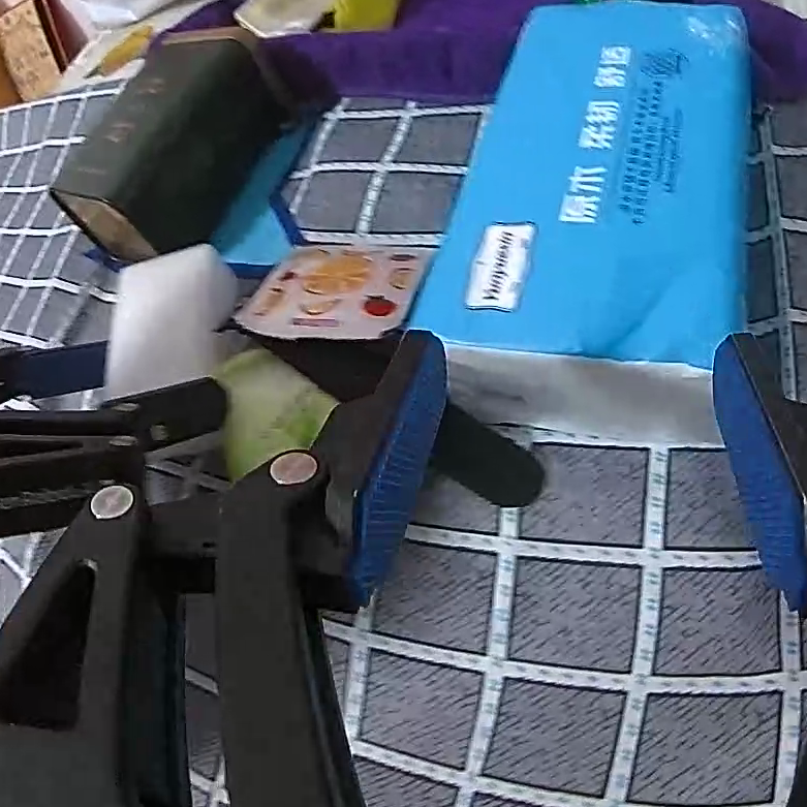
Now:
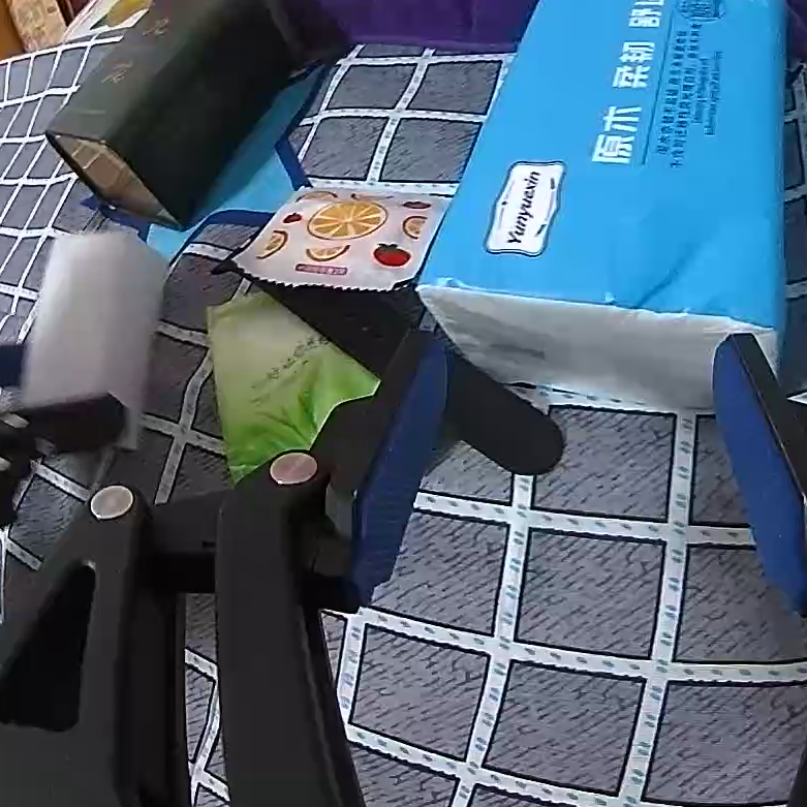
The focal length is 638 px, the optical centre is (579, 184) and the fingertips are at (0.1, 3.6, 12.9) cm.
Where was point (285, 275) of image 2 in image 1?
[281, 329]
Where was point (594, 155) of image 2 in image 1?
[561, 215]
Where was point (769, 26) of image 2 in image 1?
[729, 79]
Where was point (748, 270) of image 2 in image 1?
[705, 318]
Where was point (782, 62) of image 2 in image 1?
[746, 108]
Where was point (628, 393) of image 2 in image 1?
[604, 430]
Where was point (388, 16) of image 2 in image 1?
[372, 70]
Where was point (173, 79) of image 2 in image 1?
[168, 136]
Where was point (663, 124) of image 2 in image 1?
[626, 183]
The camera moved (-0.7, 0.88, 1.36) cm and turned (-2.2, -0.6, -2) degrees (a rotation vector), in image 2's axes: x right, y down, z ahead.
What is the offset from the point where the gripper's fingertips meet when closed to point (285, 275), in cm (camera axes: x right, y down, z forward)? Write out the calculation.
Same point in image 1: (281, 329)
Lens distortion: too large to triangulate
Estimated depth ≈ 18.8 cm
Right of the camera ≈ -9.5 cm
Down from the camera ≈ 2.9 cm
Offset = (right, down, depth) - fingertips = (-9.5, 2.9, 18.8) - (0.1, 3.6, 12.9) = (-9.6, -0.7, 5.9) cm
Between the fingers? no
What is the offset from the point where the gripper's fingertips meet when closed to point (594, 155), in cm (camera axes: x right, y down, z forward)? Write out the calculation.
Same point in image 1: (561, 215)
Lens distortion: small
Corrected for the turn = (561, 215) rotated by (2.2, 0.6, 2) degrees = (567, 190)
Shift in y = 190 - 155 = 35 px
Pixels from centre = 190 - 184 = 6 px
Depth = (focal length · move down - pixels from centre · move ahead) / shift = (638 · 0.88 - 6 · 1.36) / 35 = (561.44 - 8.16) / 35 = 553.28 / 35 = 15.8 cm
Right of the camera = (x - centre x) · depth / focal length = (594 - 579) · 15.8 / 638 = 0.4 cm
Down from the camera = (y - centre y) · depth / focal length = (155 - 184) · 15.8 / 638 = -0.7 cm
Offset = (right, down, depth) - fingertips = (0.4, -0.7, 15.8) - (0.1, 3.6, 12.9) = (0.3, -4.3, 2.9) cm
Between the fingers? no
